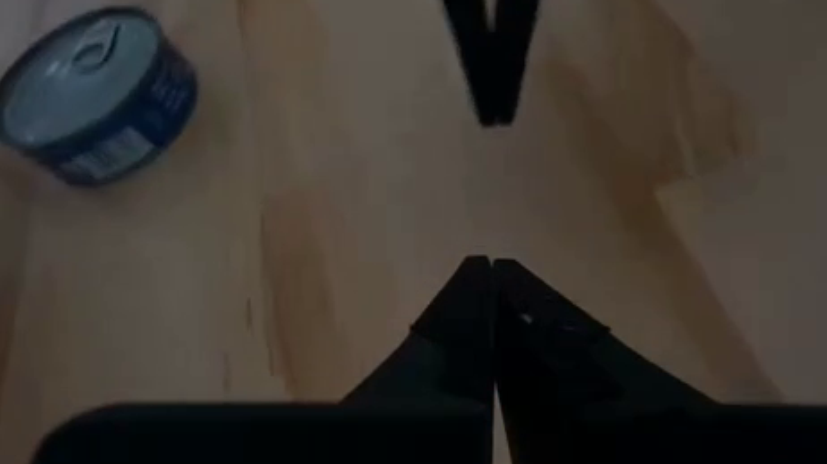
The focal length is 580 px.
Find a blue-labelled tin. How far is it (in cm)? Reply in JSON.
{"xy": [95, 94], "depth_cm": 25.3}
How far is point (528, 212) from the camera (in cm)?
20.7
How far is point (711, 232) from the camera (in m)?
0.188
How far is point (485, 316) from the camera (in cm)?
8.0
